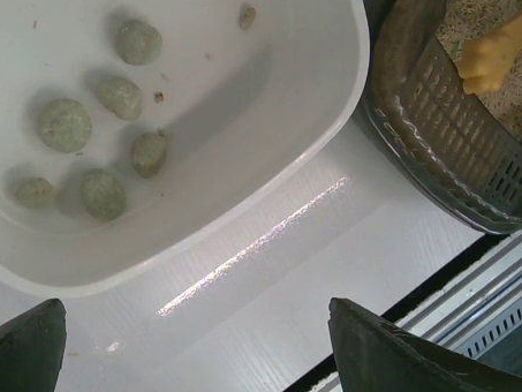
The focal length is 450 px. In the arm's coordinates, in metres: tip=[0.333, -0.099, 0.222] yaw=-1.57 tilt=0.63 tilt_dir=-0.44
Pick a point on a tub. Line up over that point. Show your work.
Tub: at (292, 150)
Where the gripper would land: (120, 202)
Offset right in the picture: about 0.109 m
Offset up in the picture: about 0.038 m
Picture right, in the arm's axes = (cos(yaw), sin(yaw)) = (cos(-1.57), sin(-1.57)) = (0.001, -1.000)
Picture up, in the arm's axes = (-sin(yaw), cos(yaw)) = (1.000, 0.001)
Move = offset right * picture right + offset up * picture up = 0.109 * (0.001, -1.000) + 0.038 * (1.000, 0.001) = (0.038, -0.109) m
Target = tip + move = (0.333, -0.099) + (0.038, -0.109) = (0.371, -0.208) m
Distance to move = sqrt(0.038^2 + (-0.109)^2) = 0.115 m
Already lined up (within 0.02 m)? 0.115 >= 0.02, so no
